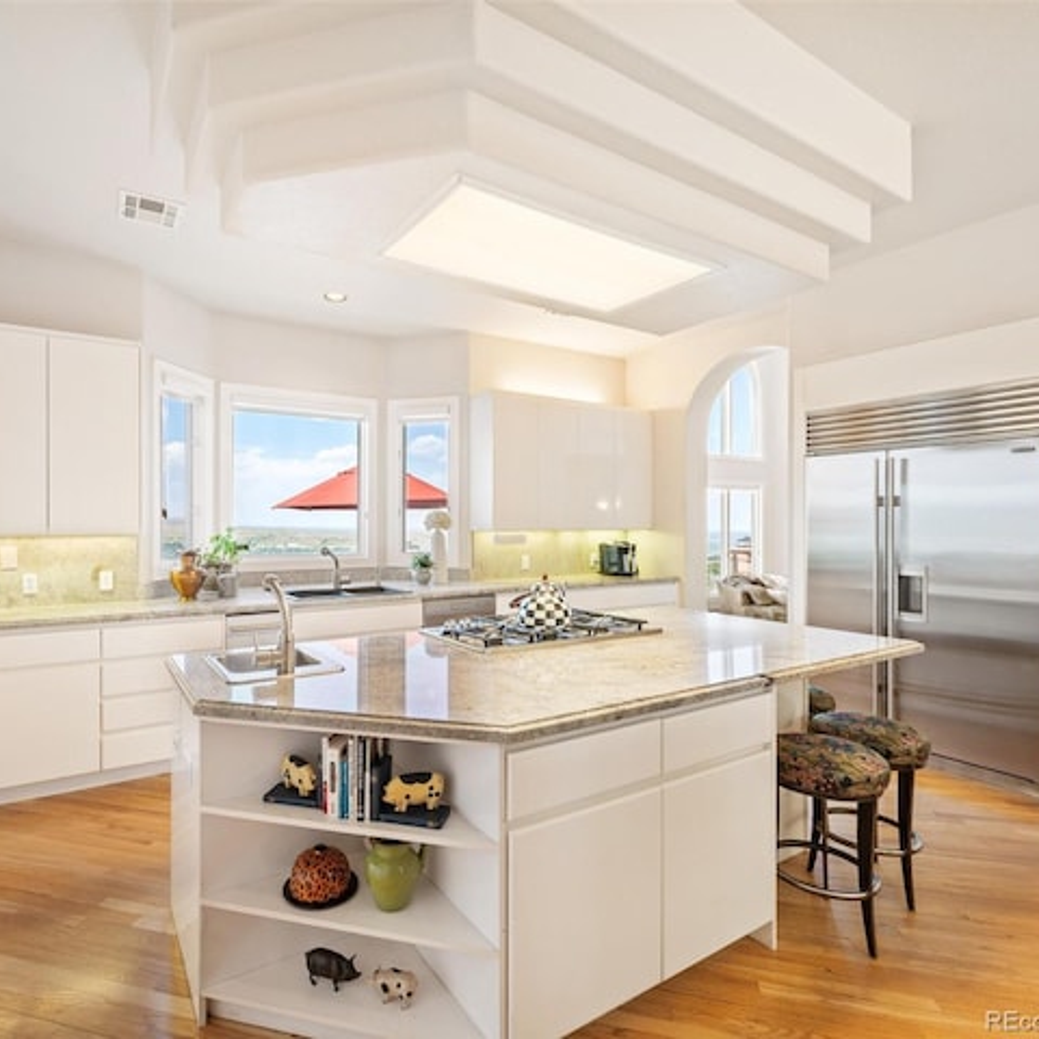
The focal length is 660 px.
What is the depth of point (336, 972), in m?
1.823
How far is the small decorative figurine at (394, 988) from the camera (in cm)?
178.0
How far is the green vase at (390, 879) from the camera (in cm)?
177.5
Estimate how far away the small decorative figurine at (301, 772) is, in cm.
183.1
